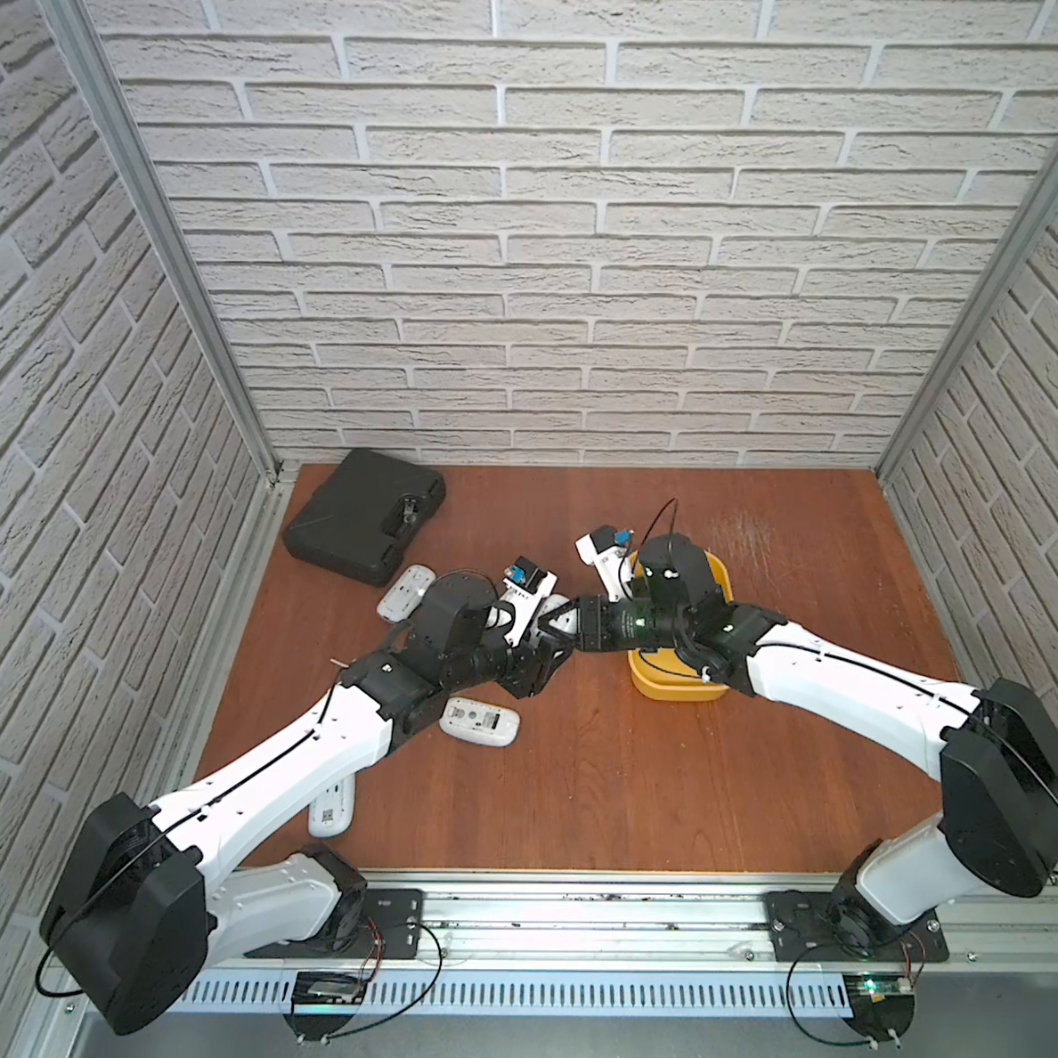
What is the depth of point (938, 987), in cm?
72.1
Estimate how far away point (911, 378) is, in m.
1.111
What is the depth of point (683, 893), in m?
0.790
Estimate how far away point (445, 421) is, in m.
1.194
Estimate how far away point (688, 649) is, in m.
0.643
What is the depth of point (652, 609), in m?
0.701
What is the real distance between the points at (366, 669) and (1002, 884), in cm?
52.5
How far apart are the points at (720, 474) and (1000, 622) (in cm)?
50.3
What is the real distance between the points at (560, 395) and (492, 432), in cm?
15.4
